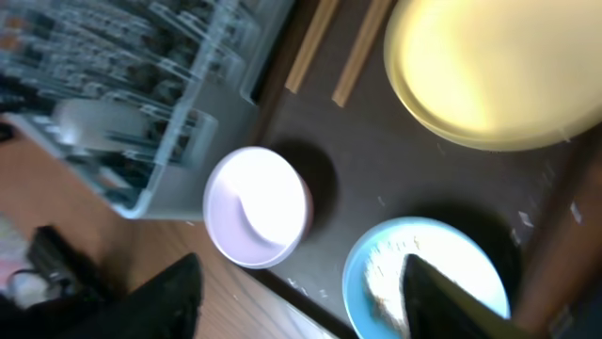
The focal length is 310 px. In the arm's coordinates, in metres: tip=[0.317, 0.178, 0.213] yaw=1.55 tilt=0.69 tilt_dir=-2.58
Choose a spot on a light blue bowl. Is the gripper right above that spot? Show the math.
Light blue bowl: at (354, 269)
Going straight down, the gripper lands at: (388, 234)
Offset right in the picture ≈ -0.030 m
Offset up in the picture ≈ -0.033 m
Picture right, in the arm's axes = (cos(yaw), sin(yaw)) = (cos(1.55), sin(1.55)) = (0.021, 1.000)
Picture up, in the arm's axes = (-sin(yaw), cos(yaw)) = (-1.000, 0.021)
Move = offset right × picture right + offset up × picture up = -0.030 × (0.021, 1.000) + (-0.033) × (-1.000, 0.021) = (0.032, -0.031) m
New position = tip + move = (0.317, 0.178) + (0.032, -0.031) = (0.349, 0.147) m
Distance to move = √(0.032² + (-0.031)²) = 0.045 m
Lined up (within 0.02 m)? 0.045 ≥ 0.02, so no
